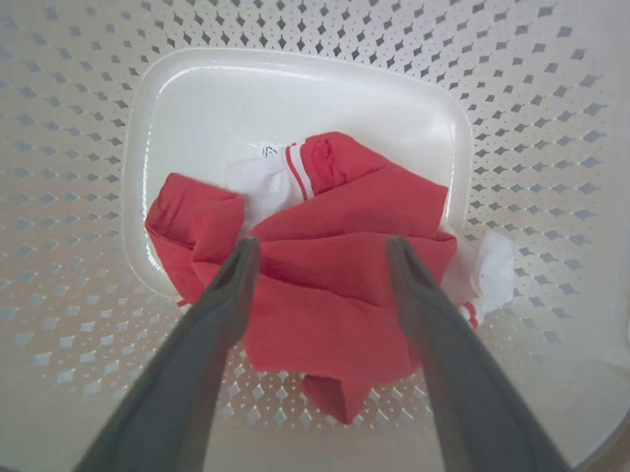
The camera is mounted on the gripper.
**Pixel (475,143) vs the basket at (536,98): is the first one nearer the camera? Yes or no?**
no

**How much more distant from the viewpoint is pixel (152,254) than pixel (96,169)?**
Pixel (152,254) sits 1.8 inches further back.

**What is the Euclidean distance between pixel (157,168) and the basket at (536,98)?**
~10.4 inches

